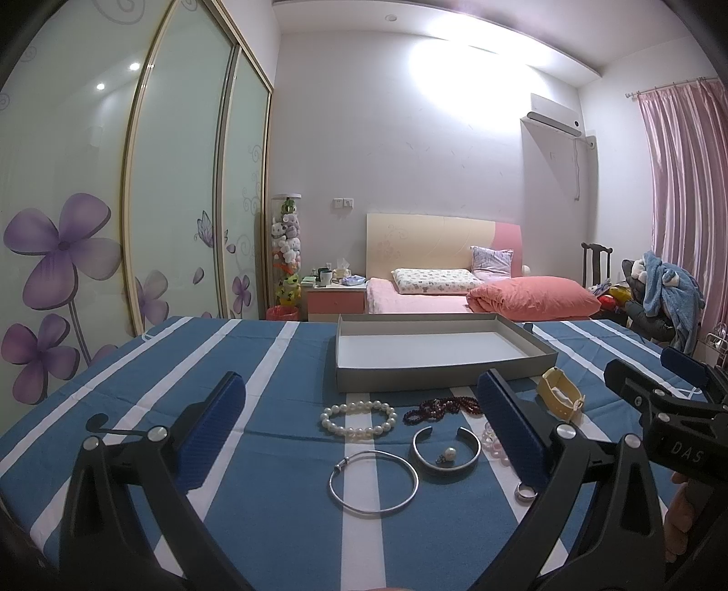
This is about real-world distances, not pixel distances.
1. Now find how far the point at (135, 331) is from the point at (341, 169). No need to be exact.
It comes to 2.0 m.
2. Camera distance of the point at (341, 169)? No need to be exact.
The depth is 2.2 m.
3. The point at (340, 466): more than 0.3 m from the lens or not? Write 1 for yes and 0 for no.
0
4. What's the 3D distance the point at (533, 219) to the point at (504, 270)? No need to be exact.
Best guess: 0.7 m.
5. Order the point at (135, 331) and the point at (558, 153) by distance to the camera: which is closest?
The point at (135, 331), it seems.
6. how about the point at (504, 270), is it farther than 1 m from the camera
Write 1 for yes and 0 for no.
1
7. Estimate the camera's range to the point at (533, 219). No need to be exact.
The camera is 2.3 m from the point at (533, 219).
